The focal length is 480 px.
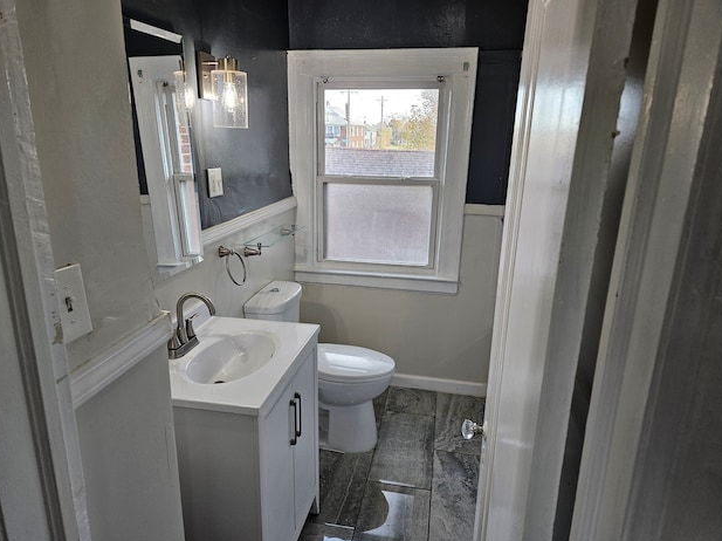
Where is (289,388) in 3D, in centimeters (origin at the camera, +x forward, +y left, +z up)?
(153, 23, -37)

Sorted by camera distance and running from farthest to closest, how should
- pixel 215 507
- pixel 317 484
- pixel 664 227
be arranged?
pixel 317 484
pixel 215 507
pixel 664 227

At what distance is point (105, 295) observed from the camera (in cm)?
80

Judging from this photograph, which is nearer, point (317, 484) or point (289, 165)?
point (317, 484)

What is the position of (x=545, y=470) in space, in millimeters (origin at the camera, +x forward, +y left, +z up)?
(542, -208, -224)

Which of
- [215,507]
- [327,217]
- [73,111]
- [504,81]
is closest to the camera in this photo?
[73,111]

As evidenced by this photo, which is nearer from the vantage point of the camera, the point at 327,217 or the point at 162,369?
the point at 162,369

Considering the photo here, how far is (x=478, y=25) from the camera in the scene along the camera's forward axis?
2.40 meters

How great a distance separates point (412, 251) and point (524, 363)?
2138 millimetres

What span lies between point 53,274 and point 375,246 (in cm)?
227

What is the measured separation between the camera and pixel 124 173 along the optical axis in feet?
2.71

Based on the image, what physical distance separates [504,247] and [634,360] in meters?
0.78

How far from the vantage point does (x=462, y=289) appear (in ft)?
9.07

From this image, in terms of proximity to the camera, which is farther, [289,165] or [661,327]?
[289,165]

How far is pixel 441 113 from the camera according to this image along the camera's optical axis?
256cm

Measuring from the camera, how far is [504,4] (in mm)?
2358

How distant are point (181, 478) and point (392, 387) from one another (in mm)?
1750

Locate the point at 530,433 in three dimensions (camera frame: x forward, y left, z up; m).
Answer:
(0.60, -0.21, -0.20)

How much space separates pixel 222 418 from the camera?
1.31 m

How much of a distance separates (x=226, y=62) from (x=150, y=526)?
1571 mm

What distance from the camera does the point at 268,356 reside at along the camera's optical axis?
1.69 m

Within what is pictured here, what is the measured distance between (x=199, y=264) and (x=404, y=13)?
1649 millimetres

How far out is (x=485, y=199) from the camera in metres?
2.61
